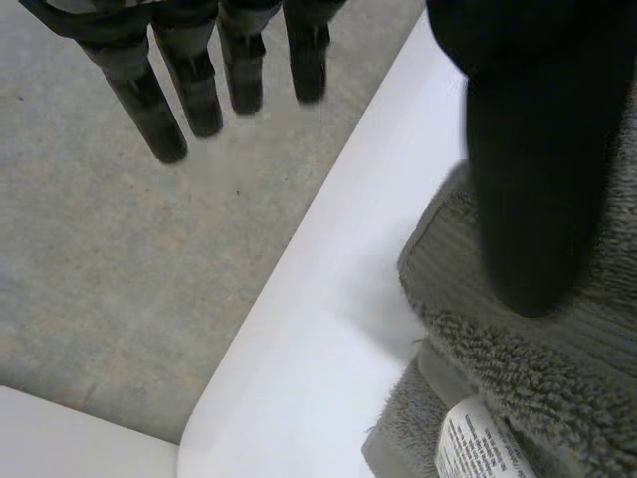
[request] Tell me how far into the scene the point at (80, 101) sits, measured from the camera. Give it in cm. Format: JSON
[reply] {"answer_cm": 48.4}
[request] In this picture, how far from the camera is the point at (296, 227), in cm? Format: JSON
[reply] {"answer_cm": 58.1}
[request] I'm wondering how far the point at (123, 460) is from the point at (418, 55). Give it in cm. Format: JSON
[reply] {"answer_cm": 62.8}
[request] What's the depth to the point at (418, 55), in cm? Format: JSON
[reply] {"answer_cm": 50.1}
[request] Camera distance of the point at (213, 290), in cm? Format: JSON
[reply] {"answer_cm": 55.9}
[request] camera to the point at (154, 257) distance pls
Give it in cm. Format: JSON
[reply] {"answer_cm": 53.2}
